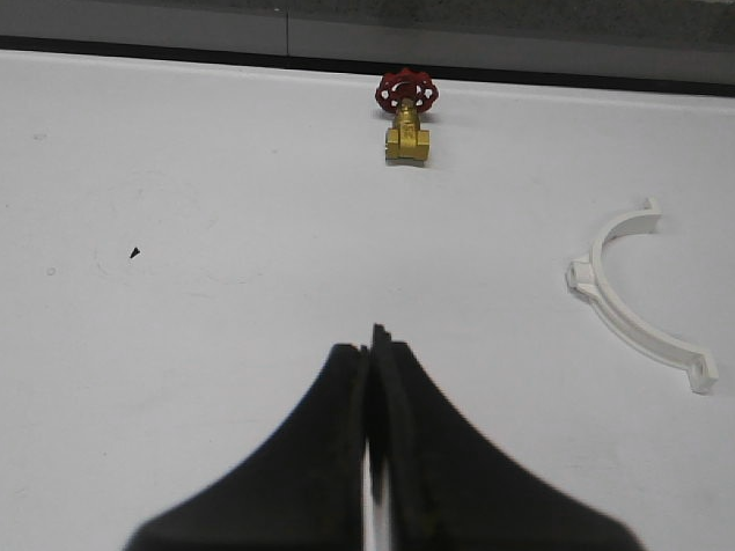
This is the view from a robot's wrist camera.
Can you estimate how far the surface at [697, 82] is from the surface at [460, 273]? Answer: approx. 353 millimetres
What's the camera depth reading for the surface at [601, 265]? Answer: approx. 387 millimetres
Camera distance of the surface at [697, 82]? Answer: approx. 550 millimetres
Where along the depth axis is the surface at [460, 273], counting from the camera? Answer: approx. 397 millimetres
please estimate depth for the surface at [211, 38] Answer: approx. 515 millimetres
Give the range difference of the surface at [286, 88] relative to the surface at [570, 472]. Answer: approx. 192 millimetres
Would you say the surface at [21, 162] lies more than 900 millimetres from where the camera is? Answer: no
